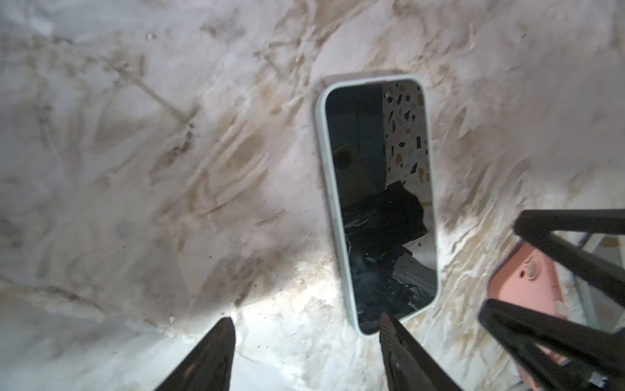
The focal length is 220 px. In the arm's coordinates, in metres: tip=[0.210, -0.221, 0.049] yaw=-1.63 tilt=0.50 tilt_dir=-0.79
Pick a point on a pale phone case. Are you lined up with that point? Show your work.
Pale phone case: at (333, 203)
Spot straight below the gripper: (282, 289)
Offset right in the image ≈ 0.030 m
Offset up in the image ≈ 0.049 m
Image right, in the arm's axes = (cos(yaw), sin(yaw)) = (cos(-1.63), sin(-1.63)) = (-0.059, -0.998)
Image up, in the arm's axes = (-sin(yaw), cos(yaw)) = (0.998, -0.059)
Move = offset right × image right + offset up × image up = 0.030 × (-0.059, -0.998) + 0.049 × (0.998, -0.059) = (0.047, -0.033) m
New position = tip + move = (0.210, -0.221) + (0.047, -0.033) = (0.257, -0.254) m
Distance to move = √(0.047² + (-0.033)²) = 0.057 m
Lined up (within 0.02 m)? 0.057 ≥ 0.02, so no
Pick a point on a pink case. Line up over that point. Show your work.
Pink case: at (527, 287)
Spot straight below the gripper: (282, 289)
Offset right in the image ≈ 0.246 m
Offset up in the image ≈ -0.036 m
Image right, in the arm's axes = (cos(yaw), sin(yaw)) = (cos(-1.63), sin(-1.63)) = (-0.059, -0.998)
Image up, in the arm's axes = (-sin(yaw), cos(yaw)) = (0.998, -0.059)
Move = offset right × image right + offset up × image up = 0.246 × (-0.059, -0.998) + (-0.036) × (0.998, -0.059) = (-0.050, -0.243) m
New position = tip + move = (0.210, -0.221) + (-0.050, -0.243) = (0.160, -0.464) m
Distance to move = √((-0.050)² + (-0.243)²) = 0.248 m
Lined up already (within 0.02 m)? 0.248 ≥ 0.02, so no
